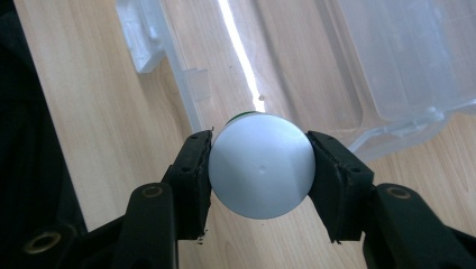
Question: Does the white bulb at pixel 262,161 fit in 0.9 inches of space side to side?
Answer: Nope.

